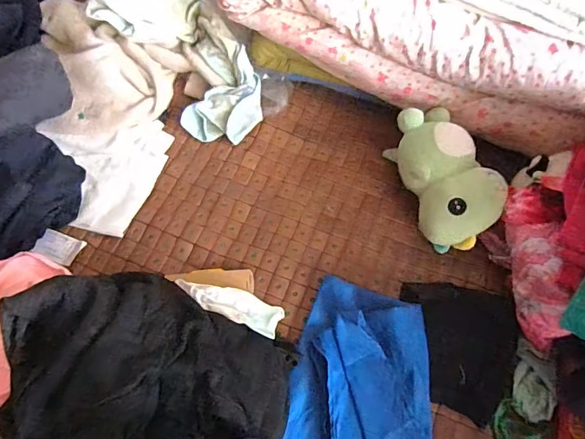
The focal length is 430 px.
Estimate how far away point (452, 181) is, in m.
0.720
